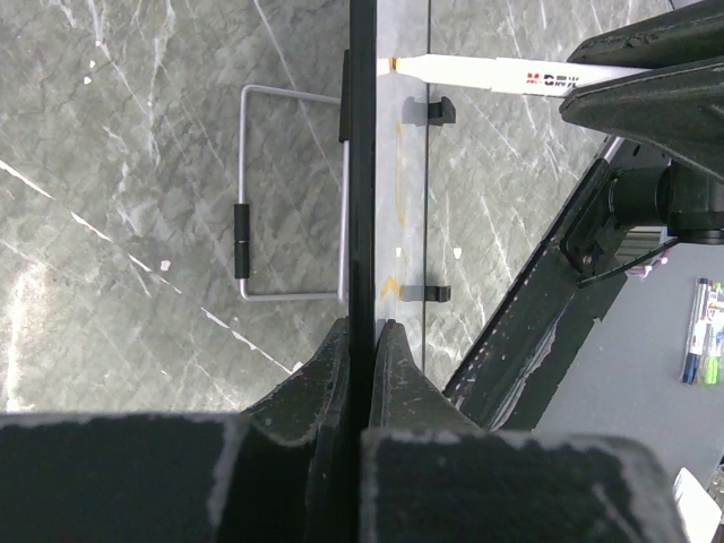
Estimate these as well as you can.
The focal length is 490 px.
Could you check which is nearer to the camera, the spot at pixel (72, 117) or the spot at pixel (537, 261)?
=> The spot at pixel (72, 117) is nearer the lens.
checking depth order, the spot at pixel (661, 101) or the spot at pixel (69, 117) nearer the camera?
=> The spot at pixel (661, 101), by the look of it.
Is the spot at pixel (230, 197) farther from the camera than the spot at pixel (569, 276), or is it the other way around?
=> Farther: the spot at pixel (569, 276)
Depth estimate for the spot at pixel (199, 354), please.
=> 34.9 cm from the camera.
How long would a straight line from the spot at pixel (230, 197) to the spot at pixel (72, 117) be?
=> Best guess: 10.3 cm.
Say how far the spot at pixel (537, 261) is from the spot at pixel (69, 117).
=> I'd say 40.7 cm.
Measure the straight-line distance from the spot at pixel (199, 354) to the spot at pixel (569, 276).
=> 37.3 cm or so.
